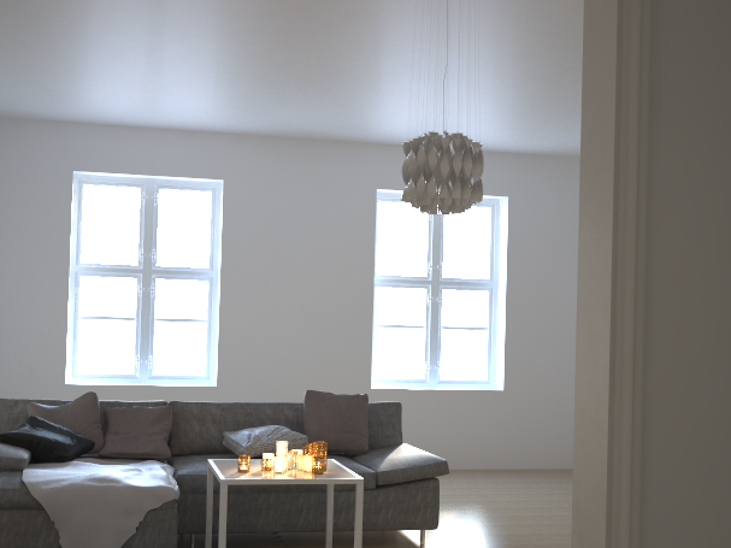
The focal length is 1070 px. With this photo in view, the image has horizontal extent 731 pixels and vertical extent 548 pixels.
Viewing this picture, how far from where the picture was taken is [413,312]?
948cm

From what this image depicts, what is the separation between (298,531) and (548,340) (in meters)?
4.28

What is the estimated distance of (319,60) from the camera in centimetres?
635

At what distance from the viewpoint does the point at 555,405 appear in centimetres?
948

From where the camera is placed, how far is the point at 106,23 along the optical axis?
568 cm

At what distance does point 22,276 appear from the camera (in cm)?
848

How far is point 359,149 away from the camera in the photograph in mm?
9158

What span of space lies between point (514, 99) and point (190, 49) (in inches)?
89.8

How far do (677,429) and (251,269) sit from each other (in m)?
7.15

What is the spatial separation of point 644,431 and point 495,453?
7571 millimetres

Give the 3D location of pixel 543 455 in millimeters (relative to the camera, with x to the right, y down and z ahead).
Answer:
(1582, 1614, 9436)

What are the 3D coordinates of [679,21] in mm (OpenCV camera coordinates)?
(574, -461, 1954)

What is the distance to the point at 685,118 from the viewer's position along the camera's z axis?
1950 millimetres

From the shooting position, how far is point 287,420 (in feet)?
21.7

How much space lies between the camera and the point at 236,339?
8857 millimetres

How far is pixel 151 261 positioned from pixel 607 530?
24.3 feet

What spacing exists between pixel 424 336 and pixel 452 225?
1027mm

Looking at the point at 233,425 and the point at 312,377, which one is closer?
the point at 233,425

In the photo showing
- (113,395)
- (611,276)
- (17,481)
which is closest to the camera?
(611,276)

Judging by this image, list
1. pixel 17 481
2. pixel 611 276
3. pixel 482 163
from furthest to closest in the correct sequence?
1. pixel 17 481
2. pixel 482 163
3. pixel 611 276

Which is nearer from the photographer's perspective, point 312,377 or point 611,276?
point 611,276

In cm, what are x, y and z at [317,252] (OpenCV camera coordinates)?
(-41, -18, 904)
